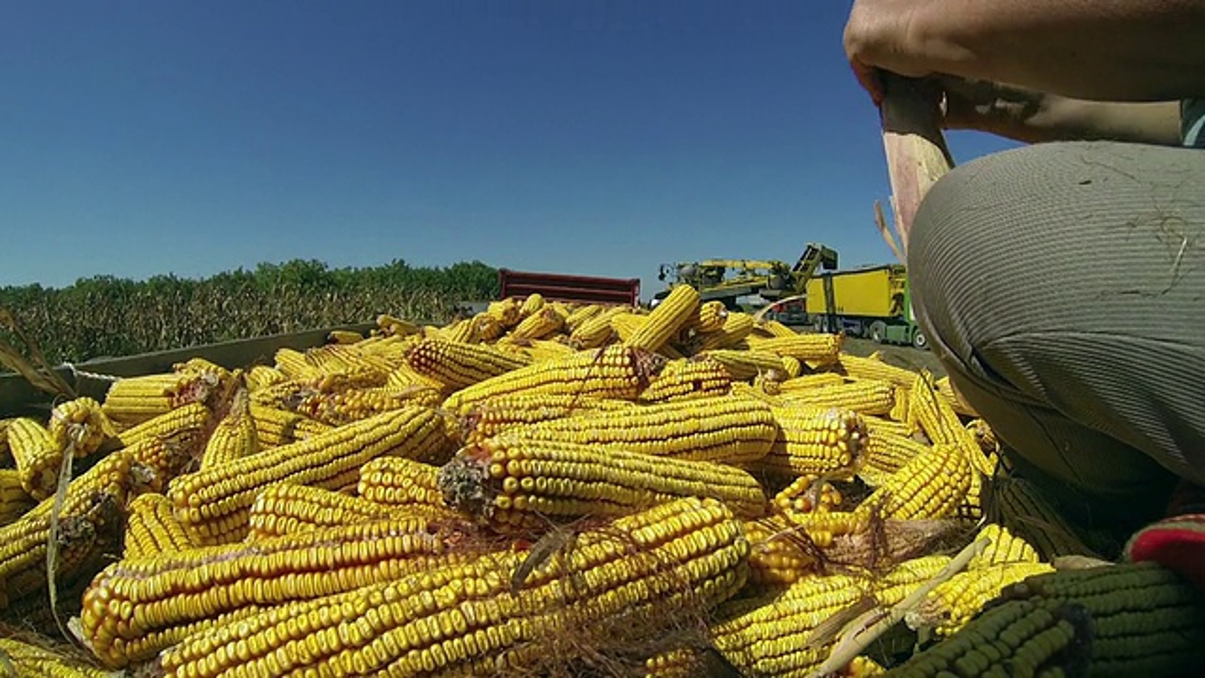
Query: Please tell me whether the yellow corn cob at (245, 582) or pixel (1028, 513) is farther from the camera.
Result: Pixel (1028, 513) is the farther one.
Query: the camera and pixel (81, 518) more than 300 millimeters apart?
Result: yes
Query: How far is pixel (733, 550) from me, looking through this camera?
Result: It's roughly 406 millimeters from the lens.
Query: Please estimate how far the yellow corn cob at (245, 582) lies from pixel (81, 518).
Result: Estimated: 202 millimeters.
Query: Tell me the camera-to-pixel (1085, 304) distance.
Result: Pixel (1085, 304) sits about 306 millimeters away.
